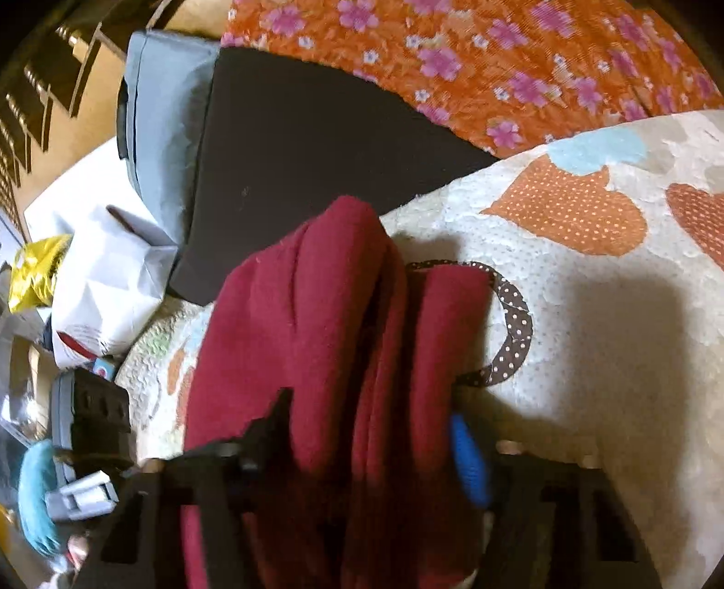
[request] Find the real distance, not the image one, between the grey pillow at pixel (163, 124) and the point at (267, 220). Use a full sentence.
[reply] The segment joining the grey pillow at pixel (163, 124) and the point at (267, 220) has a length of 205mm.
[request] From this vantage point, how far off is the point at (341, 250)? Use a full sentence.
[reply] Relative to the camera, the point at (341, 250) sits at a depth of 124mm.
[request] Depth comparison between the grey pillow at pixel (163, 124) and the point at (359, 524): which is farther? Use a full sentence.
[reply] Given the grey pillow at pixel (163, 124) and the point at (359, 524), the farther one from the lens is the grey pillow at pixel (163, 124).
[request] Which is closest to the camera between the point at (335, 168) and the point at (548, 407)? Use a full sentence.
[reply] Of the point at (335, 168) and the point at (548, 407), the camera is closer to the point at (548, 407).
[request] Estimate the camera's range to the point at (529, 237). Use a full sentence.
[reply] The picture puts the point at (529, 237) at a depth of 141mm.
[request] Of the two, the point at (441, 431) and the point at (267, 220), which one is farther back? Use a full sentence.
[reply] Out of the point at (441, 431) and the point at (267, 220), the one further from the camera is the point at (267, 220).
